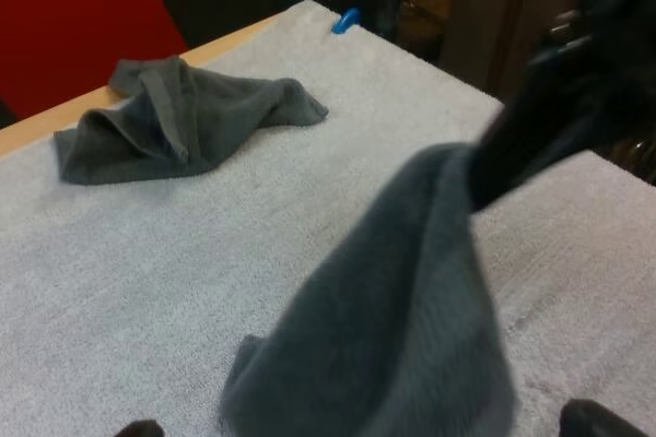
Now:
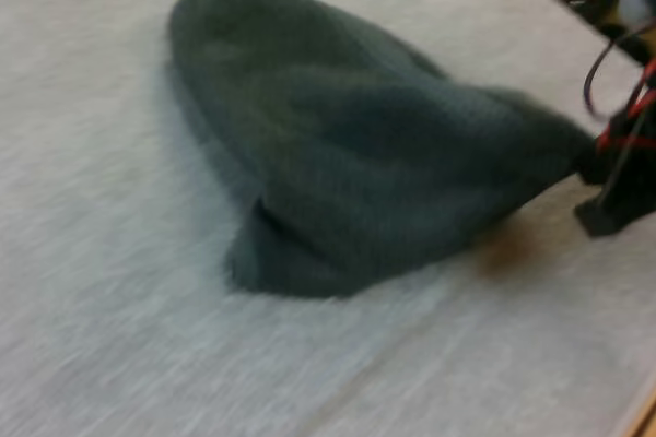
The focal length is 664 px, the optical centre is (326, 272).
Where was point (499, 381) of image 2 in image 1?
out of view
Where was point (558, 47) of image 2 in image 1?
[626, 252]
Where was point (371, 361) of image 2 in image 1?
out of view
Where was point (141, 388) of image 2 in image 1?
out of view
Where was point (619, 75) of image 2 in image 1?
out of view
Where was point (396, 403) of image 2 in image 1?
out of view
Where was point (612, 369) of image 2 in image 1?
out of view
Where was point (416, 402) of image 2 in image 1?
out of view
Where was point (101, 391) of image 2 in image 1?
out of view
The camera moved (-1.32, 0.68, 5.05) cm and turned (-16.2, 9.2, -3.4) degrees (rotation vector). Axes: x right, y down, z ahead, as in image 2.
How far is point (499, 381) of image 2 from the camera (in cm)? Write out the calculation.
Same point in image 1: out of view, so can't triangulate
Depth by eye ≈ 37.2 cm
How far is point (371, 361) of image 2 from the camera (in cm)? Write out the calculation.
Same point in image 1: out of view, so can't triangulate
Depth by eye ≈ 36.1 cm
